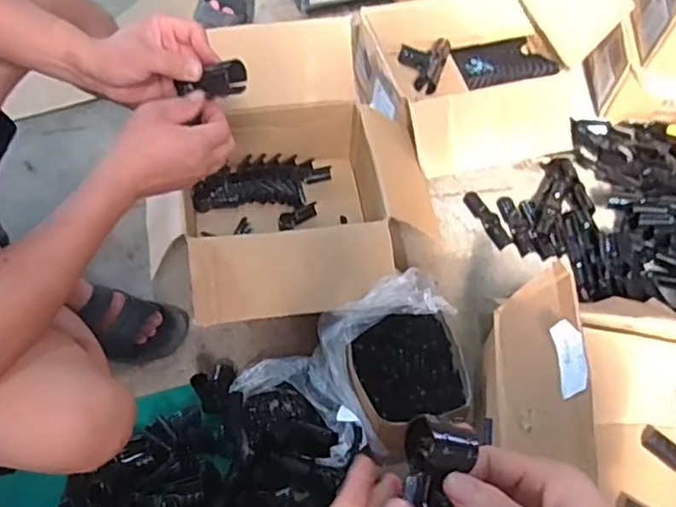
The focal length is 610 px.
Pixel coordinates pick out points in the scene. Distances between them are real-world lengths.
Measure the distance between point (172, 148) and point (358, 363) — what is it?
17.01 inches

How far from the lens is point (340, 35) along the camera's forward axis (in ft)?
3.644

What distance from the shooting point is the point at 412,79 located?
1178 mm

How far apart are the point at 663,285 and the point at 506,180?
1.075ft

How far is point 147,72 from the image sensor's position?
2.184 feet

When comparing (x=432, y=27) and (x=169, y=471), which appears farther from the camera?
(x=432, y=27)

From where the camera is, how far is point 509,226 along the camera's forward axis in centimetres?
113.6

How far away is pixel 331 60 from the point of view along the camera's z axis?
1.112 meters

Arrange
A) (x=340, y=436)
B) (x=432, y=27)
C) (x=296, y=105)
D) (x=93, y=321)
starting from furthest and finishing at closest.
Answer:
1. (x=432, y=27)
2. (x=296, y=105)
3. (x=93, y=321)
4. (x=340, y=436)

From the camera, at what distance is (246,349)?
96.2 centimetres

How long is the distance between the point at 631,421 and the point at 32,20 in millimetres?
874

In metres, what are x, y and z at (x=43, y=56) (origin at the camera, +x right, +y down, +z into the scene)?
(-0.330, -0.214, 0.686)

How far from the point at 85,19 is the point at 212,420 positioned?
0.580 meters

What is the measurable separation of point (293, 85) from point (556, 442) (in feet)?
2.398

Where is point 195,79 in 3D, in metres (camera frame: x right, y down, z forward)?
(-0.154, -0.178, 0.666)

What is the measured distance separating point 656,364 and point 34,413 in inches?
30.42

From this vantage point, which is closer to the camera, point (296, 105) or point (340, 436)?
point (340, 436)

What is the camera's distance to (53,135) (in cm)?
121.6

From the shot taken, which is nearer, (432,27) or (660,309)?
(660,309)

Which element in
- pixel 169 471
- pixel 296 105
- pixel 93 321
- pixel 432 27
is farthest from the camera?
pixel 432 27

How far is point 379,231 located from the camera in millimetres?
921

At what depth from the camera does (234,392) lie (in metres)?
0.865

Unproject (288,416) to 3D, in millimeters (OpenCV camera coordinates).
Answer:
(-76, 248, 881)
